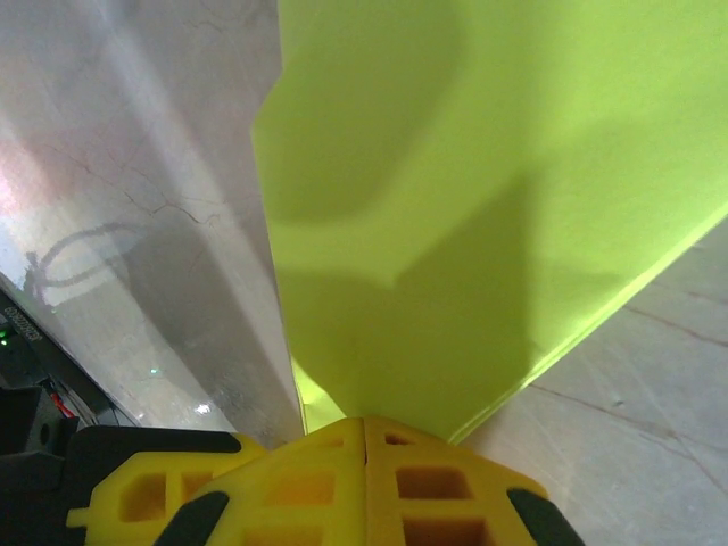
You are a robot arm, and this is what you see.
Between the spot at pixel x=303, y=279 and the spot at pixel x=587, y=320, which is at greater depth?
The spot at pixel x=303, y=279 is more distant.

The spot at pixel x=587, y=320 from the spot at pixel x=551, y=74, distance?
It comes to 2.8 centimetres.

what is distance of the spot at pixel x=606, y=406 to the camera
The spot at pixel x=606, y=406 sits about 5.8 centimetres away.

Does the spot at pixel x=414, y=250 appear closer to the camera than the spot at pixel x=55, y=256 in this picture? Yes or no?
yes

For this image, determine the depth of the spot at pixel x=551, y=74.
4.2 centimetres.

